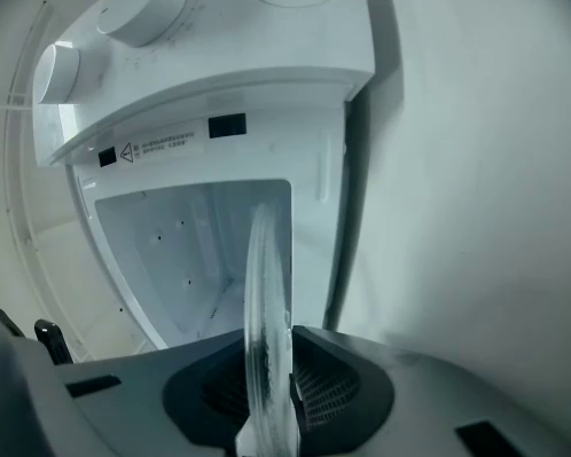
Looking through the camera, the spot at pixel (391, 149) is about 7.8 centimetres away.
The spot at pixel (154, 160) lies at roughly 9.4 centimetres from the camera.
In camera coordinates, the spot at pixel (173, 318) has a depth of 20.7 centimetres.
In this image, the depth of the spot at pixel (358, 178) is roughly 11.8 centimetres.
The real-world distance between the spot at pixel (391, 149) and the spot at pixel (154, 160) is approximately 14.0 centimetres.
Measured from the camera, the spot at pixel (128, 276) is 13.9 centimetres away.
